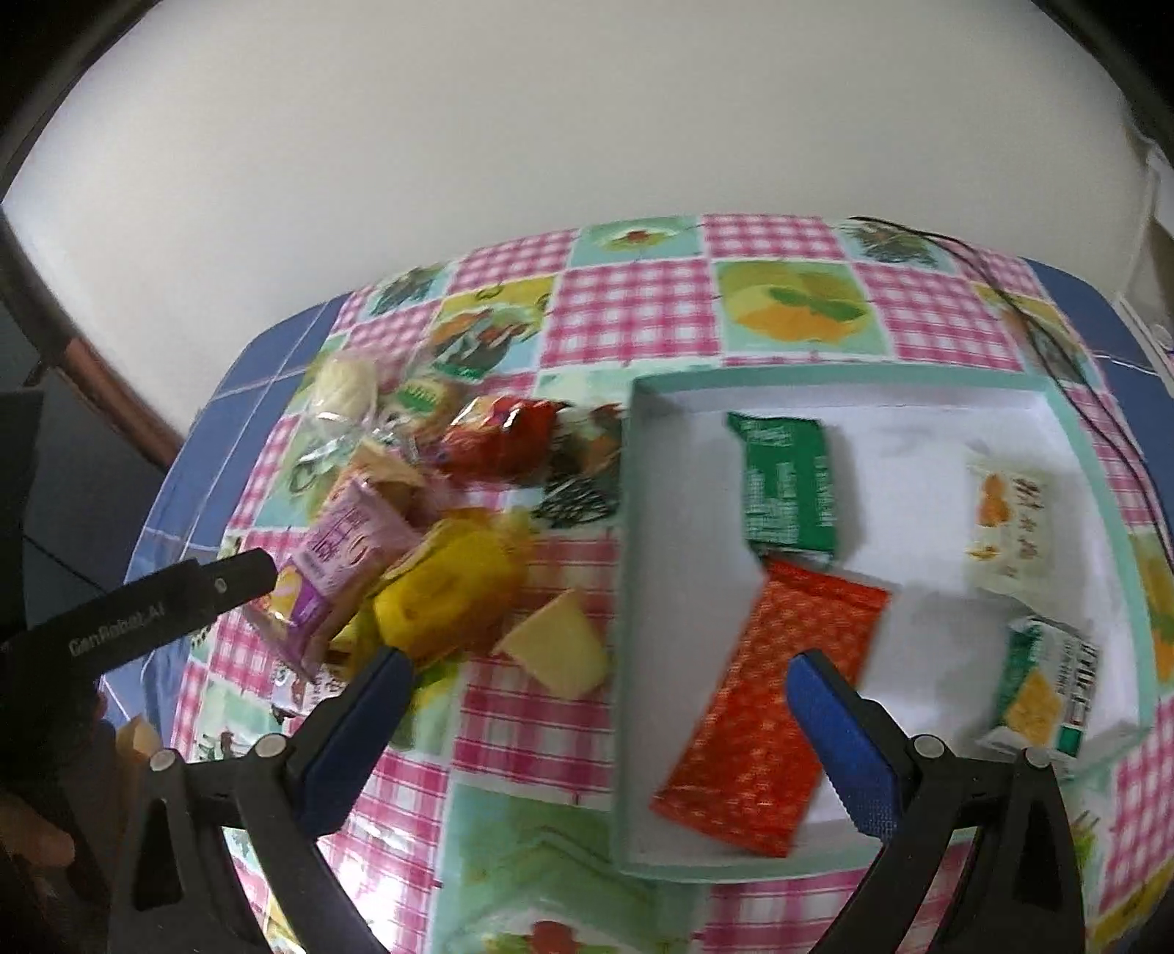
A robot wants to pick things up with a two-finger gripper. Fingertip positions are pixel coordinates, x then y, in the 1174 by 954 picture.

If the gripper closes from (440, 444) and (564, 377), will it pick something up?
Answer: No

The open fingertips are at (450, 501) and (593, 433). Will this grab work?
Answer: Yes

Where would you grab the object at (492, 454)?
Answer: [[447, 479], [591, 420]]

